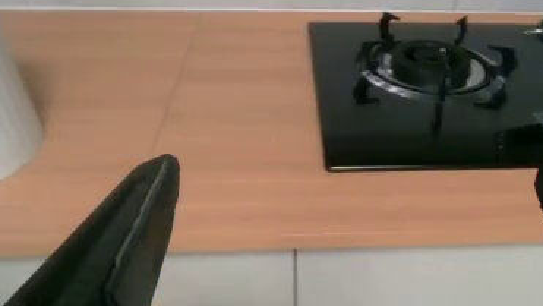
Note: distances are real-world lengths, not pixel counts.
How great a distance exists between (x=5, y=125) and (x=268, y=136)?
25.5 centimetres

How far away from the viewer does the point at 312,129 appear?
54.0cm

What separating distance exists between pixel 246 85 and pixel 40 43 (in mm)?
358

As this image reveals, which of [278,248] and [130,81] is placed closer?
[278,248]

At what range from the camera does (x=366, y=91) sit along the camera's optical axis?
1.973 feet

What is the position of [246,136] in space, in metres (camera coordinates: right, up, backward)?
(-0.026, 0.017, -0.535)

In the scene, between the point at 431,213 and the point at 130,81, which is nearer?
the point at 431,213

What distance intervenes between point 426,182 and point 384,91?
7.08 inches

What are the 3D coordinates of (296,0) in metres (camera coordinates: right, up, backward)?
(0.046, 0.266, -0.858)

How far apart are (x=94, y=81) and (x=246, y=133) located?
0.250m

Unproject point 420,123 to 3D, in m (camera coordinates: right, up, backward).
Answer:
(0.172, 0.033, -0.539)

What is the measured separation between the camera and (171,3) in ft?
2.889

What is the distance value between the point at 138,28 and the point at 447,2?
0.529 m

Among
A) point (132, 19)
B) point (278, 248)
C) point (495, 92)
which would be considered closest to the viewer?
point (278, 248)

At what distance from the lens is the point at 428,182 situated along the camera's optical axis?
455 mm

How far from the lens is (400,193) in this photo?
44.4 cm

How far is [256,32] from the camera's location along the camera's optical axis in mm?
782

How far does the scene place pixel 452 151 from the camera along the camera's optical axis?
1.616 feet

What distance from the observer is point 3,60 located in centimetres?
49.2

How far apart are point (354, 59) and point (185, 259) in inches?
15.17

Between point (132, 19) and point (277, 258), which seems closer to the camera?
point (277, 258)

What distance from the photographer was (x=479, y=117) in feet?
1.786

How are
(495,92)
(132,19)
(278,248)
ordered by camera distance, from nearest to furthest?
(278,248), (495,92), (132,19)
